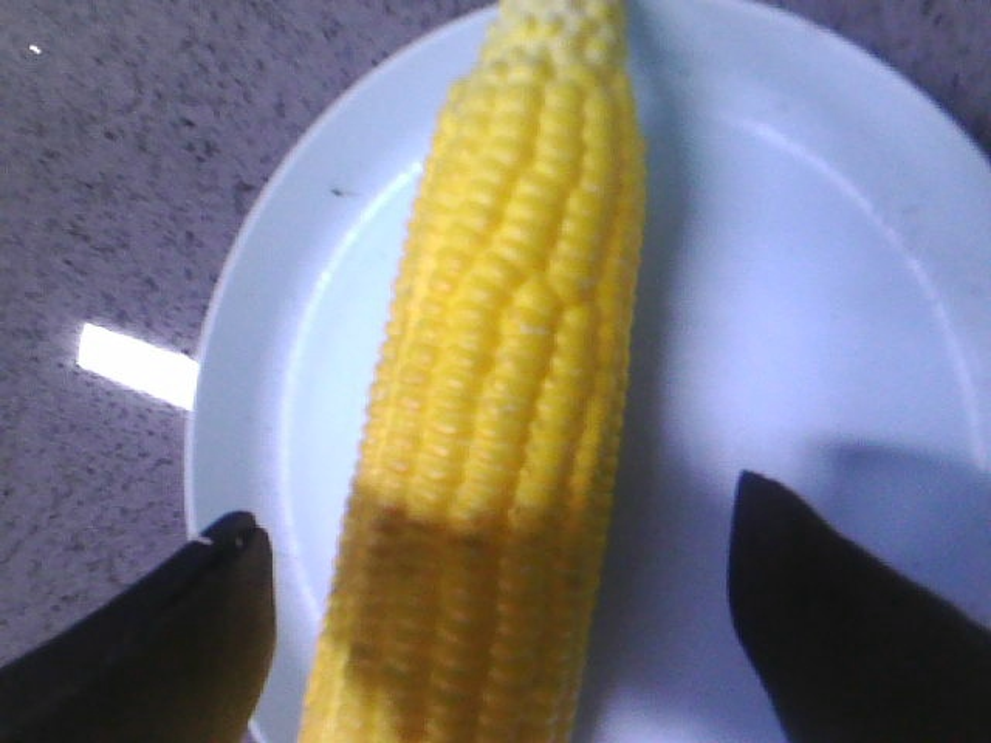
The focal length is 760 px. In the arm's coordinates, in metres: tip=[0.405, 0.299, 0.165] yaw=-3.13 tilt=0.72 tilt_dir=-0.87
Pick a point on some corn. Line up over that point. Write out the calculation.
Corn: at (456, 635)
Where the gripper would land: (534, 558)
Offset right in the picture ≈ -0.012 m
Offset up in the picture ≈ -0.012 m
Picture right, in the arm's axes = (cos(yaw), sin(yaw)) = (cos(-3.13), sin(-3.13)) = (-1.000, -0.012)
Picture up, in the arm's axes = (-sin(yaw), cos(yaw)) = (0.012, -1.000)
Move = offset right × picture right + offset up × picture up = -0.012 × (-1.000, -0.012) + (-0.012) × (0.012, -1.000) = (0.012, 0.012) m
Target = tip + move = (0.405, 0.299) + (0.012, 0.012) = (0.417, 0.311) m
Distance to move = √(0.012² + 0.012²) = 0.017 m
Already lined up (within 0.02 m)? 0.017 < 0.02, so yes
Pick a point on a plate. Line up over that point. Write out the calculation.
Plate: at (813, 325)
Where the gripper would land: (534, 558)
Offset right in the picture ≈ 0.041 m
Offset up in the picture ≈ 0.039 m
Picture right, in the arm's axes = (cos(yaw), sin(yaw)) = (cos(-3.13), sin(-3.13)) = (-1.000, -0.012)
Picture up, in the arm's axes = (-sin(yaw), cos(yaw)) = (0.012, -1.000)
Move = offset right × picture right + offset up × picture up = 0.041 × (-1.000, -0.012) + 0.039 × (0.012, -1.000) = (-0.041, -0.039) m
Target = tip + move = (0.405, 0.299) + (-0.041, -0.039) = (0.364, 0.260) m
Distance to move = √((-0.041)² + (-0.039)²) = 0.057 m
Already lined up (within 0.02 m)? 0.057 ≥ 0.02, so no
